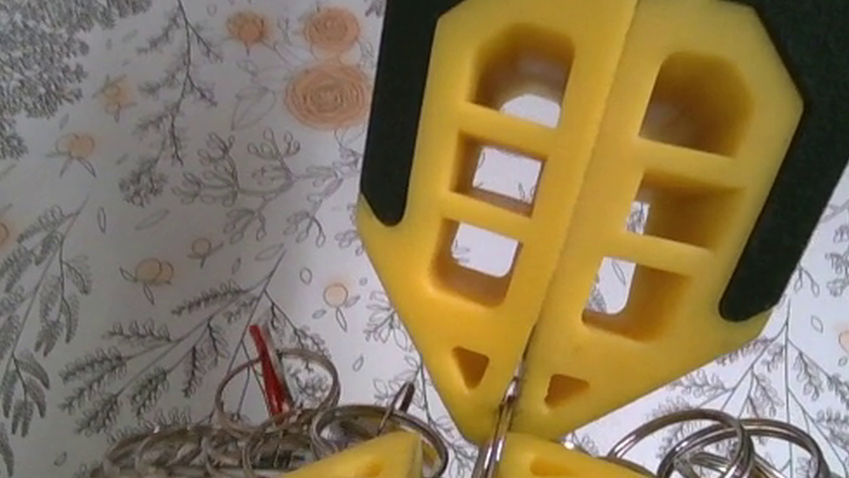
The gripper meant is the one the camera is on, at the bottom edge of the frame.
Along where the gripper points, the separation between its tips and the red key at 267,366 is 120 mm.
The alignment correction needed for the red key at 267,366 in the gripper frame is 63 mm left and 79 mm down.
